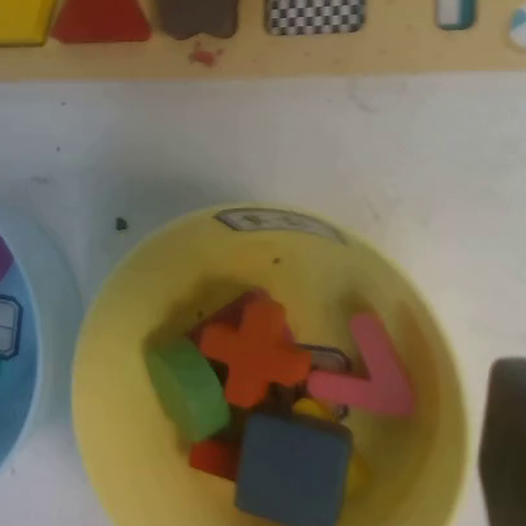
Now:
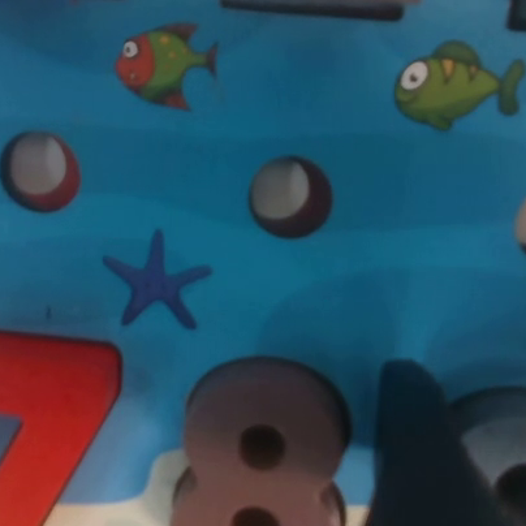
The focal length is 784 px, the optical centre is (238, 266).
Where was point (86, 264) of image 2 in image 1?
out of view
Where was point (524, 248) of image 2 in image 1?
out of view
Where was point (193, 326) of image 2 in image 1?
out of view
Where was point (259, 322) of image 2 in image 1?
out of view
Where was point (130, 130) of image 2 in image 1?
out of view
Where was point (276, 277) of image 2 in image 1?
out of view
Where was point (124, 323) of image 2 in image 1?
out of view
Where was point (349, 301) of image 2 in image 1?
out of view
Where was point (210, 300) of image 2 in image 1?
out of view
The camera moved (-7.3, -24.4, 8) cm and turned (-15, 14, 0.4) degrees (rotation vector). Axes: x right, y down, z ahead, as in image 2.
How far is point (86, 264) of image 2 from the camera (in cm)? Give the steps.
Match in image 1: out of view, so can't triangulate
Estimated depth ≈ 12.4 cm
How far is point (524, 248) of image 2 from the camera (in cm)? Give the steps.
Match in image 1: out of view, so can't triangulate
Estimated depth ≈ 11.8 cm
